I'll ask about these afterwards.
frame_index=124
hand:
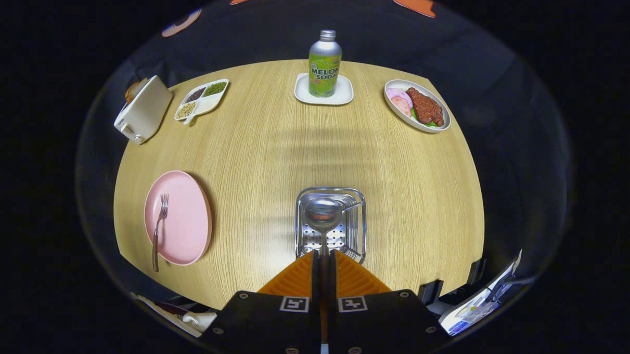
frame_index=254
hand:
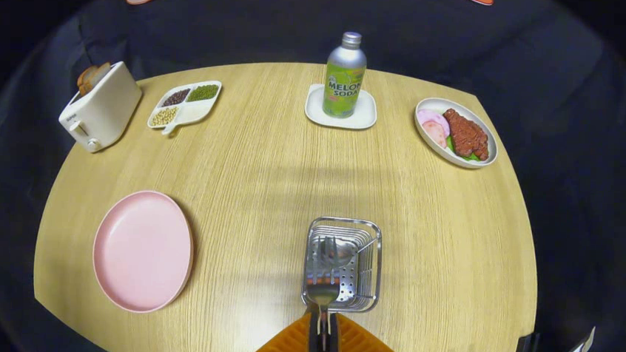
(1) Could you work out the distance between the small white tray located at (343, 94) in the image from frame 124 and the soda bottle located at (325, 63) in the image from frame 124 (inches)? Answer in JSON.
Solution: {"value_in": 4.8}
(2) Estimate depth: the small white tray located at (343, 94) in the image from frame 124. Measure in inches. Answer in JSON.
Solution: {"value_in": 13.7}
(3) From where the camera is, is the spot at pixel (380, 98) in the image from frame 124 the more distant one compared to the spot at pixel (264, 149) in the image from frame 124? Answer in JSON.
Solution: {"value": true}
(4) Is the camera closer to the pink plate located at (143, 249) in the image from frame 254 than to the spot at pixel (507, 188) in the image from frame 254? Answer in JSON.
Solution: {"value": true}
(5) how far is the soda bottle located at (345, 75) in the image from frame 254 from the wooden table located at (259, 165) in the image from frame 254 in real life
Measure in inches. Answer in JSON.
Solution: {"value_in": 8.2}
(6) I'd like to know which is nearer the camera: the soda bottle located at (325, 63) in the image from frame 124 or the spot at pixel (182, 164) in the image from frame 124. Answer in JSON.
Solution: {"value": "soda bottle located at (325, 63) in the image from frame 124"}
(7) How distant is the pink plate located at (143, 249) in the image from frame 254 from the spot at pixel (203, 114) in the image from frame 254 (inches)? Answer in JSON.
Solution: {"value_in": 12.0}
